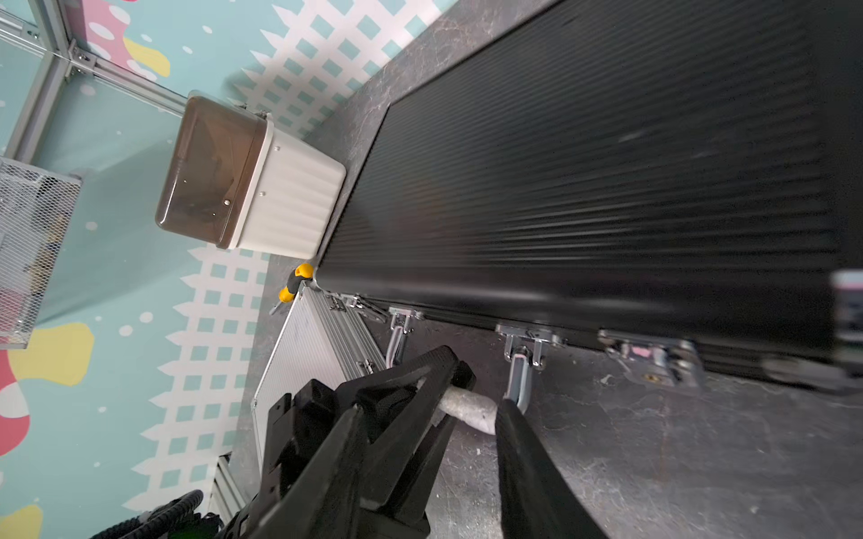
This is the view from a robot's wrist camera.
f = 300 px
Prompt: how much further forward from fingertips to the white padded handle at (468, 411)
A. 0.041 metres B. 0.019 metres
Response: A

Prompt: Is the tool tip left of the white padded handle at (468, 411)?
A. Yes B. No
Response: A

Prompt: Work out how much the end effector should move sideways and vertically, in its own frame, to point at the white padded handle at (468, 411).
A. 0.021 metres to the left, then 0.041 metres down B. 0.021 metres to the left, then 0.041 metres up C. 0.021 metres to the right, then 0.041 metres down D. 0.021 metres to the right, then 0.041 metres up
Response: C

